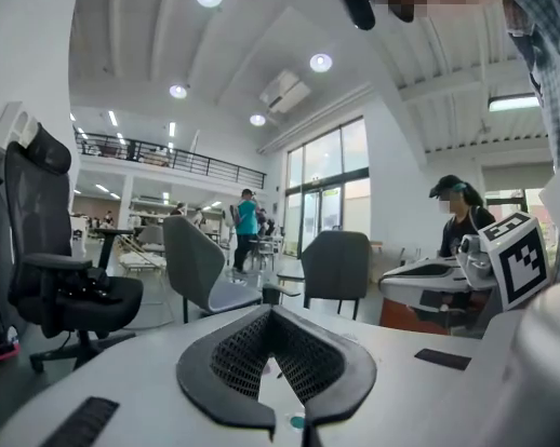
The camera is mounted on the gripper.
Of the surface at x=138, y=261 and the surface at x=247, y=276, is the latter farther from the camera?
Yes

More than 1 m between the camera and the surface at x=213, y=308?
No

depth of the surface at x=272, y=165
Report lengths in m.
6.4

Estimate the distance that separates the surface at x=255, y=268 and the surface at x=185, y=114. Report lengths in m.
5.5

Let me know the depth of the surface at x=185, y=114. Report lengths in m.
4.5

How far apart, point to point, are the surface at x=247, y=276 and the surface at x=213, y=308? Report lengths in m.
2.2

How far from the camera would you say the surface at x=255, y=268 is? Report lengths in m.
3.4

